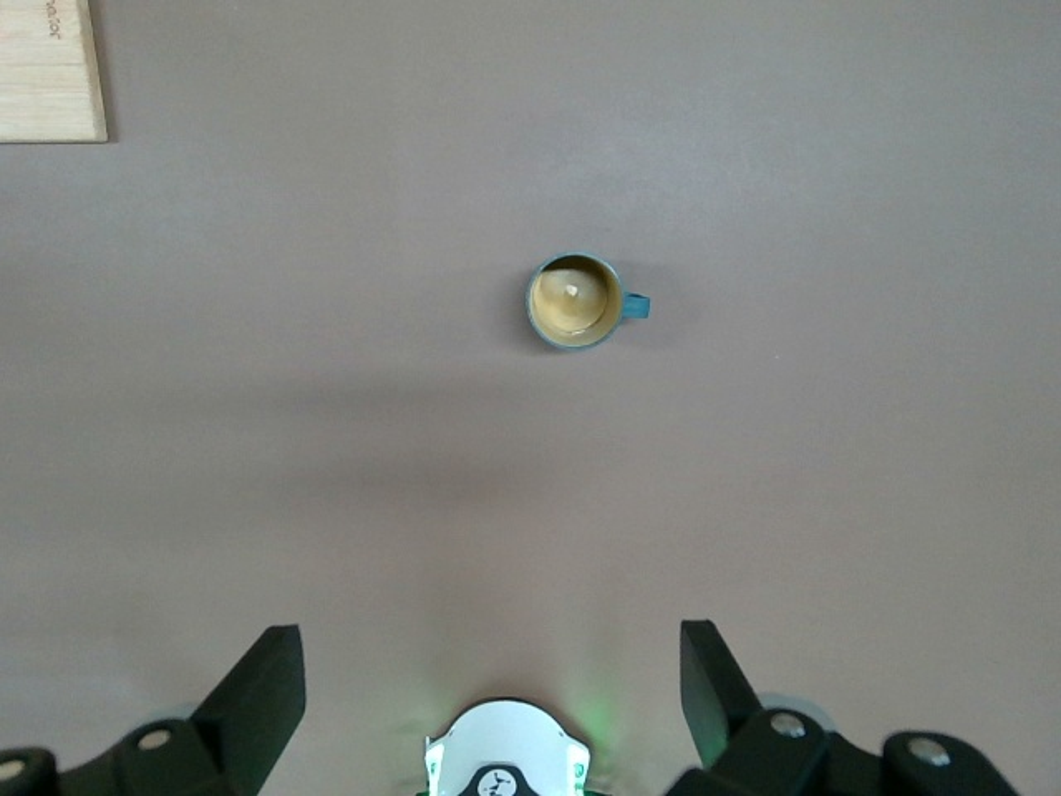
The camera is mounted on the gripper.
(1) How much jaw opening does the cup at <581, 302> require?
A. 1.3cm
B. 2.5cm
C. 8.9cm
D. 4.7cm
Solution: C
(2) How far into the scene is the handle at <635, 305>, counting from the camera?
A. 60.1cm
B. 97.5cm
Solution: A
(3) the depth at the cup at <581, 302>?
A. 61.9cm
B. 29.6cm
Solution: A
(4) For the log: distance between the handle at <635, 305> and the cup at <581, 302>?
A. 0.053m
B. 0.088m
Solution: A
